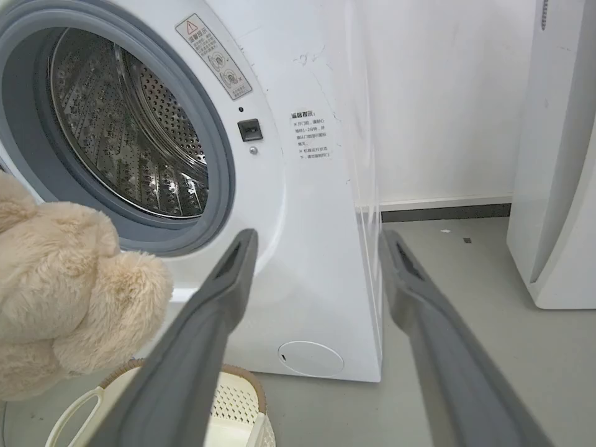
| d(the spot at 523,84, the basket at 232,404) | 0.86 m |
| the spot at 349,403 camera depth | 0.53 m |
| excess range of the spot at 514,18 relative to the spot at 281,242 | 0.19 m |
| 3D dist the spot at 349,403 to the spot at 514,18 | 0.80 m |
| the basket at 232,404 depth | 0.52 m |
